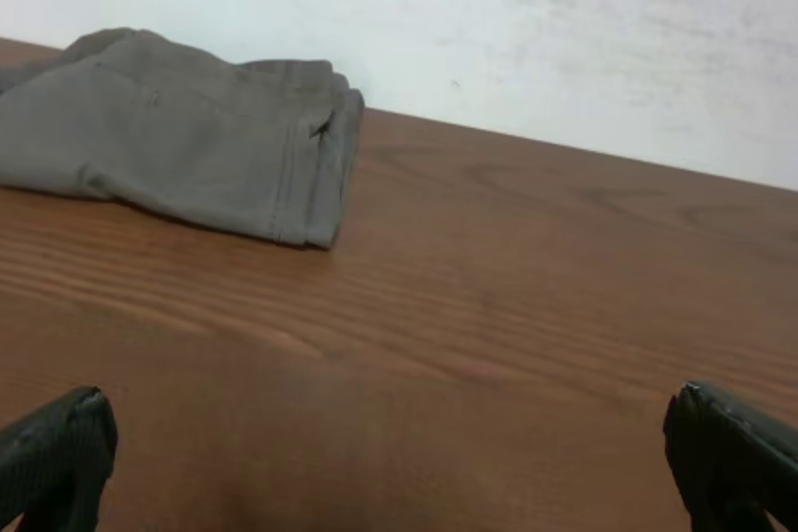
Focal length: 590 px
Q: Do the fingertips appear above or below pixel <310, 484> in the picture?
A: above
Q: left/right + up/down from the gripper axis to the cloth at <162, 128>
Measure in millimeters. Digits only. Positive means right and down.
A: (-171, 64)
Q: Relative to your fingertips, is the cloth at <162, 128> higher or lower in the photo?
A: higher
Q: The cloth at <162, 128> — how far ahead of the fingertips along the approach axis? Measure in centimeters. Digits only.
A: 34.2
